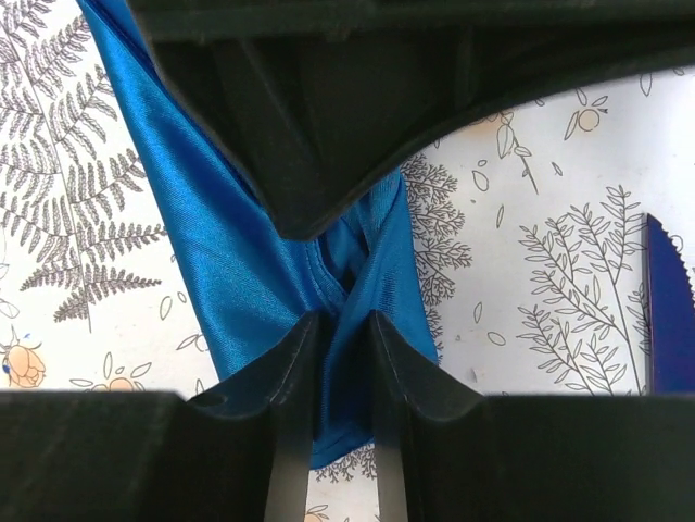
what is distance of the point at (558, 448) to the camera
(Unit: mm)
31 millimeters

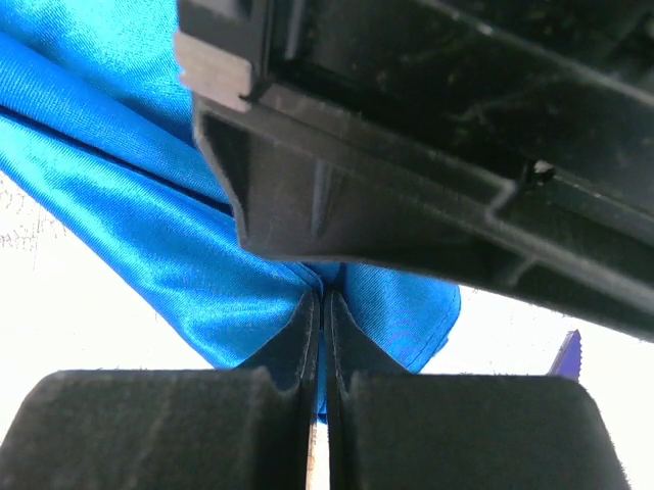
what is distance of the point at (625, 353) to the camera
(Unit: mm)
185 millimeters

